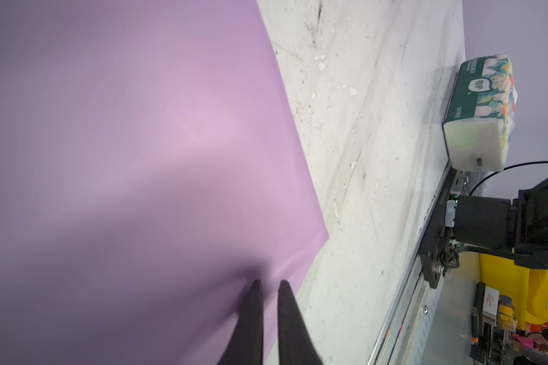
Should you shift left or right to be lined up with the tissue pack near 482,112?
right
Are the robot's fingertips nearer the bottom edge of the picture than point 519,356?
no
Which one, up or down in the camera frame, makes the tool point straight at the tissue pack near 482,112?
up
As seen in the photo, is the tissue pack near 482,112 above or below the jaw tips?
above
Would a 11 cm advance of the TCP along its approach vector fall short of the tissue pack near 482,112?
yes
